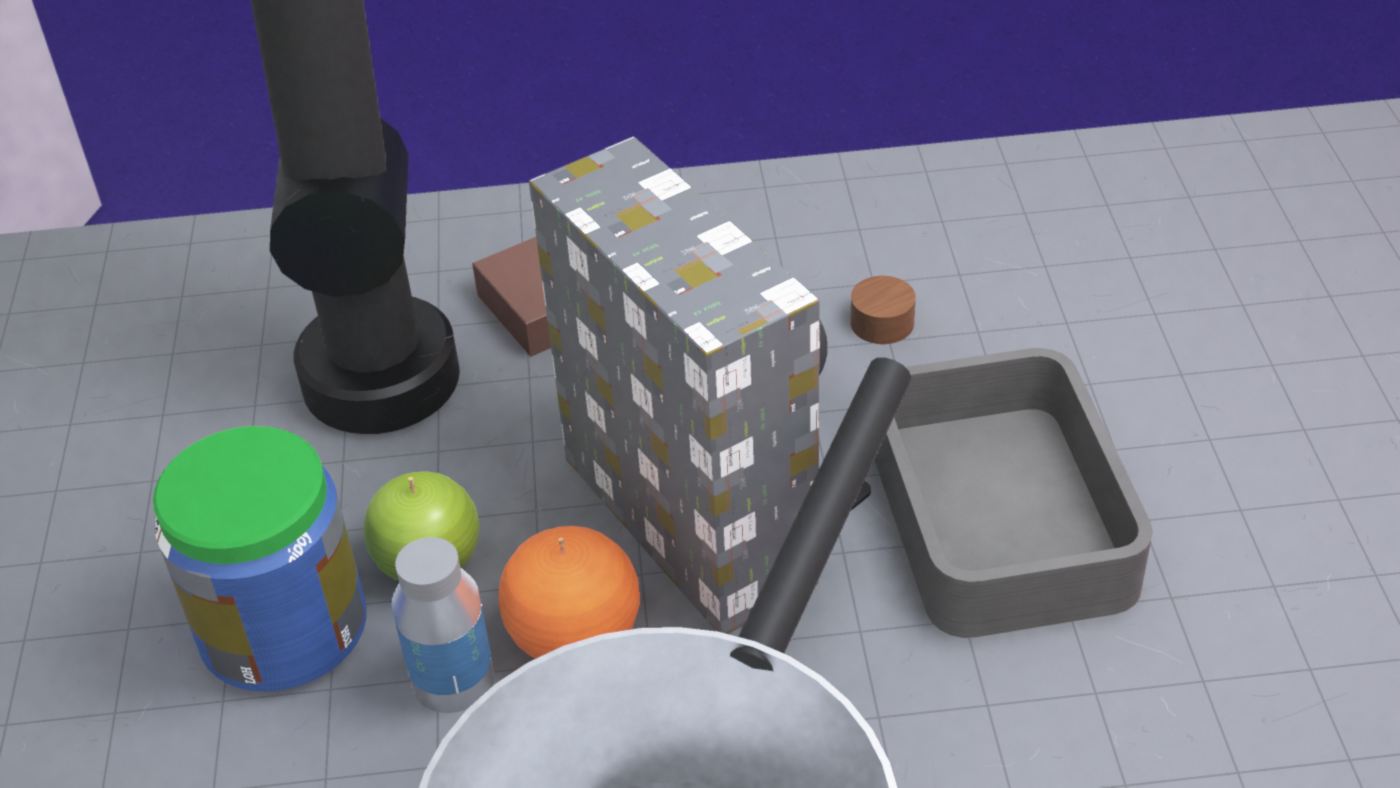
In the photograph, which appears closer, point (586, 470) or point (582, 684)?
point (582, 684)

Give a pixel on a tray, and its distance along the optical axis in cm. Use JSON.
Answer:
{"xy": [1011, 496], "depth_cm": 100.3}

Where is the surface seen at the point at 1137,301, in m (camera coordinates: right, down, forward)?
(0.271, -0.057, 1.121)

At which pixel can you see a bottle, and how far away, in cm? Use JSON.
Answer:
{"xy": [441, 627], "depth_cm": 87.2}

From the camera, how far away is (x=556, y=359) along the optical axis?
0.981 meters

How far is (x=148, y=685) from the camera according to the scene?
0.937 meters

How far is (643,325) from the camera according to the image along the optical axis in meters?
0.854

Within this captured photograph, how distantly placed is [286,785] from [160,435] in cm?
27.4

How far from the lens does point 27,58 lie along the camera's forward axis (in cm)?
257.2

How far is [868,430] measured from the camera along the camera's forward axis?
857mm

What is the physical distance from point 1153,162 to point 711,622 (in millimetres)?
493

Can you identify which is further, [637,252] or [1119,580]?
[1119,580]

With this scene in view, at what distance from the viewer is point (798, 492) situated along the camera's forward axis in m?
0.907

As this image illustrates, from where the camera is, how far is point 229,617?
88.3 cm

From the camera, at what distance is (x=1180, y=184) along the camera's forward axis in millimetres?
1204

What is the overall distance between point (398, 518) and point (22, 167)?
6.211 ft

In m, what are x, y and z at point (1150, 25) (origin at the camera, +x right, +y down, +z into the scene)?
(0.761, -0.622, 3.053)

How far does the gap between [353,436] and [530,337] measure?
0.122 meters

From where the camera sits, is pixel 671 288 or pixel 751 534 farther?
pixel 751 534
